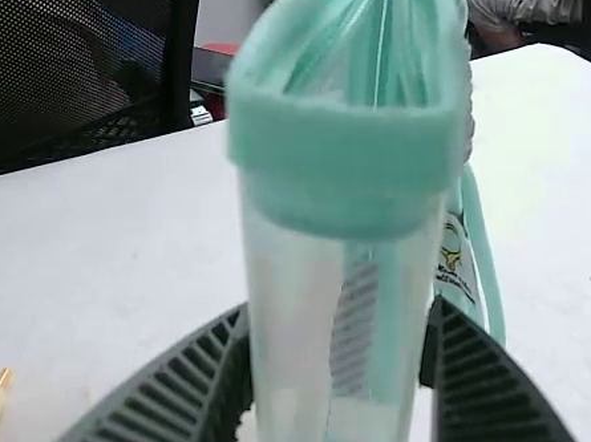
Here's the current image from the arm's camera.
Looking at this photo, what's the depth of the point at (145, 12)?
A: 63 cm B: 44 cm
A: 63 cm
What's the depth to the point at (31, 185)?
A: 27 cm B: 77 cm C: 16 cm D: 45 cm
D: 45 cm
How far away from the viewer does the point at (94, 218) sit?
A: 24 cm B: 42 cm
B: 42 cm
How far from the camera would you say the point at (554, 105) is?
A: 259 cm B: 56 cm C: 121 cm
B: 56 cm
Which is closer to where the photo was taken from, the point at (195, 179) or the point at (130, 57)?
A: the point at (130, 57) B: the point at (195, 179)
B: the point at (195, 179)
Calculate the distance from the point at (130, 57) to the point at (31, 185).
A: 39 cm B: 25 cm
B: 25 cm
What depth would a depth sensor at the camera report for the point at (190, 198)?
A: 25 cm B: 15 cm C: 44 cm D: 9 cm
C: 44 cm
